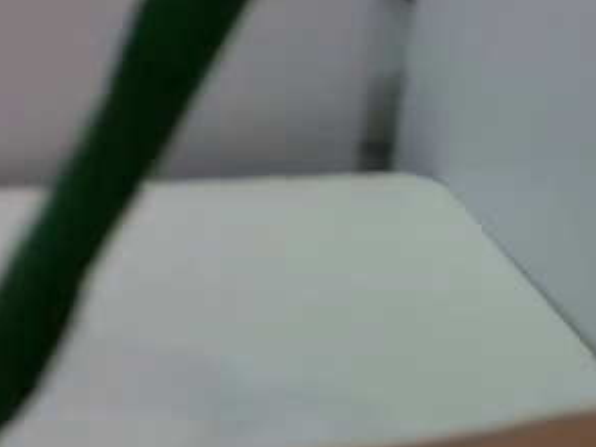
From the camera, how far is the surface at (341, 396) (mm)? No need to be exact. 575 mm
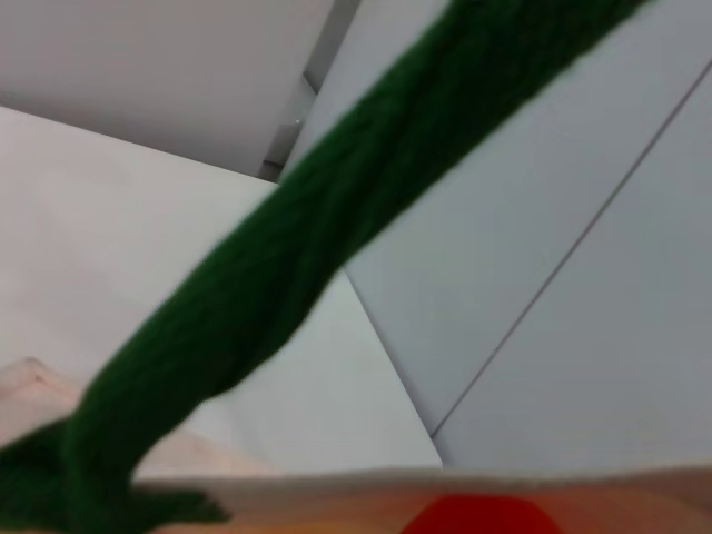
From the camera, how far is the surface at (254, 148) (mm)? No need to be exact. 737 mm
